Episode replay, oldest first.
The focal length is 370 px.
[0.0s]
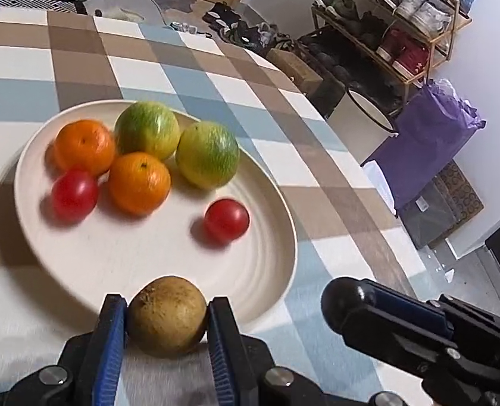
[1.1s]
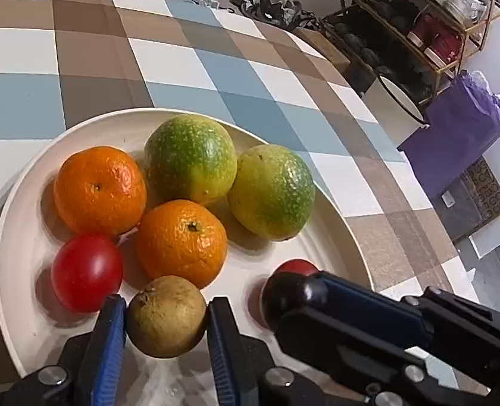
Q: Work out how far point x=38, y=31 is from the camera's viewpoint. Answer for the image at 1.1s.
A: The camera is 23.6 cm from point x=38, y=31.
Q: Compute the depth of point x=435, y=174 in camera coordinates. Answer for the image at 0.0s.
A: It's about 142.8 cm away.
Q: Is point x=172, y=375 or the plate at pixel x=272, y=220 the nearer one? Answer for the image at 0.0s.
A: The closer one is point x=172, y=375.
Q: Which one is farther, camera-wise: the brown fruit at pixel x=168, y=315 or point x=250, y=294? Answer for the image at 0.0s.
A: It would be point x=250, y=294.
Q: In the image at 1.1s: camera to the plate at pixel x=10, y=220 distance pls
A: 12.1 cm.
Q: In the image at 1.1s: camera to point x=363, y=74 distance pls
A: Around 151.3 cm.
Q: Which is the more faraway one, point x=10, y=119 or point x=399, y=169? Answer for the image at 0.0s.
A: Point x=399, y=169.
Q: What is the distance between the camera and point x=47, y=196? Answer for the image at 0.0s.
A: That's 20.7 cm.
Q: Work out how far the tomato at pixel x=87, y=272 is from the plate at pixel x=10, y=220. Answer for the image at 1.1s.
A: Roughly 3.8 cm.
